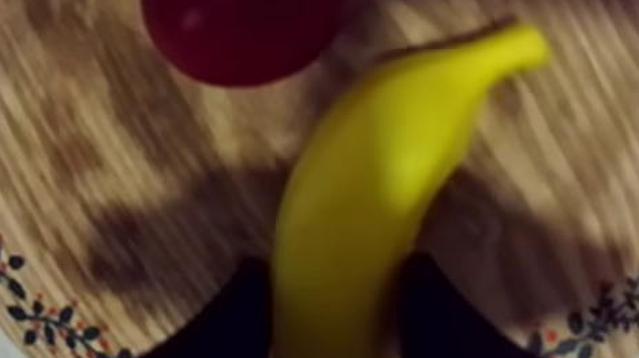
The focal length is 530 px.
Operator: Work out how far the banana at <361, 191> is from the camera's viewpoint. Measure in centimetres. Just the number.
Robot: 13
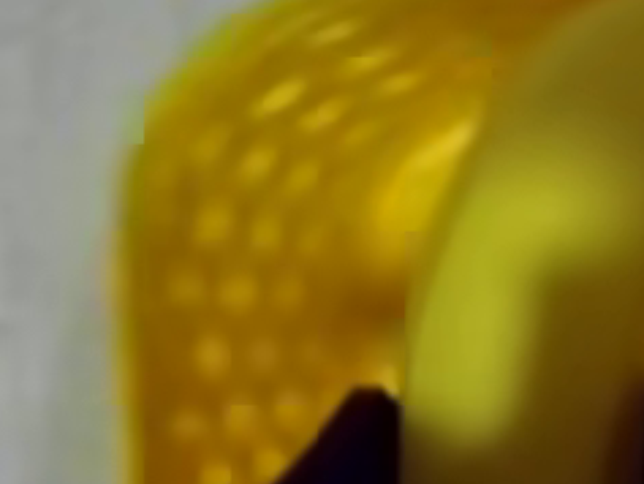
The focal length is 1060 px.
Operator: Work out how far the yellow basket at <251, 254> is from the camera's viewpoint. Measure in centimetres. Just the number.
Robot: 24
